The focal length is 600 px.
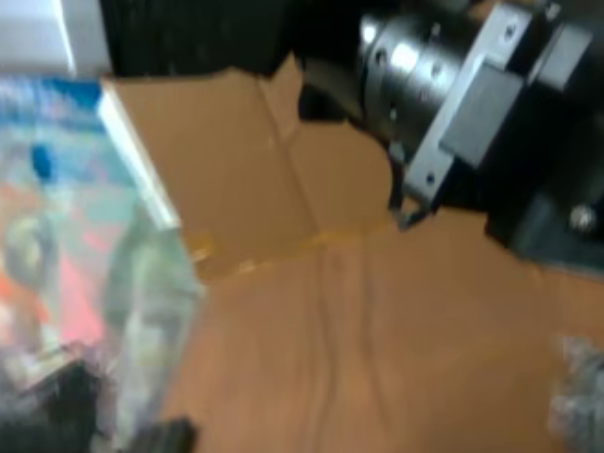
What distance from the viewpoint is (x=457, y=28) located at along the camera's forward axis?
0.672ft

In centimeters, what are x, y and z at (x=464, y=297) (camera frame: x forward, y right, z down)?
(66.6, 18.3, 7.8)

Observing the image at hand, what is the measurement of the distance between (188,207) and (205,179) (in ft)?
0.18

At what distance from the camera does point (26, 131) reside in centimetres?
91.6

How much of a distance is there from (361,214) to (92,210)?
0.43 meters

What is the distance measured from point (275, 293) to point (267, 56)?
64.8 cm

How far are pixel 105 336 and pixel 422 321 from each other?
0.62m

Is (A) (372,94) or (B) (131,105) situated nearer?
(A) (372,94)

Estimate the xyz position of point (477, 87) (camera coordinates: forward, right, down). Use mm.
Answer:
(162, 49, -39)

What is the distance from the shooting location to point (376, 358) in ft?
2.08

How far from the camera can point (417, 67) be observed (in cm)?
20.5

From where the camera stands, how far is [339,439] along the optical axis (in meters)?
0.55

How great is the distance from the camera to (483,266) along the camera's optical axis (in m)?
0.71

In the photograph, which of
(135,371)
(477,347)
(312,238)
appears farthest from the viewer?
(135,371)

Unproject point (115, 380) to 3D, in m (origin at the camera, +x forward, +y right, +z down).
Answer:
(1.084, -0.329, 0.271)

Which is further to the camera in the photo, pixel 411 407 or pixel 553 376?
pixel 411 407

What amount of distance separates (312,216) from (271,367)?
303 millimetres

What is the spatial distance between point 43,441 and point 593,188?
14.6 centimetres

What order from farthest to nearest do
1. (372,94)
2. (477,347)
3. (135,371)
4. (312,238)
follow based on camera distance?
(135,371), (312,238), (477,347), (372,94)

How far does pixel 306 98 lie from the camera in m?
0.27

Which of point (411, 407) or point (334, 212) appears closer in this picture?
point (411, 407)

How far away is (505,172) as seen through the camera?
0.17 metres

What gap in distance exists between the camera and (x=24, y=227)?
3.221 feet
